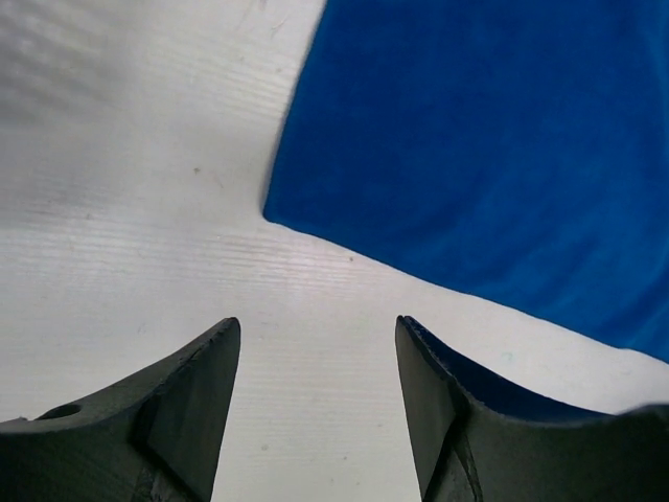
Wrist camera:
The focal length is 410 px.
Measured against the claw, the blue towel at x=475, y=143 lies right.
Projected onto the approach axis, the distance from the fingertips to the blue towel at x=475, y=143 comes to 5.2 inches.
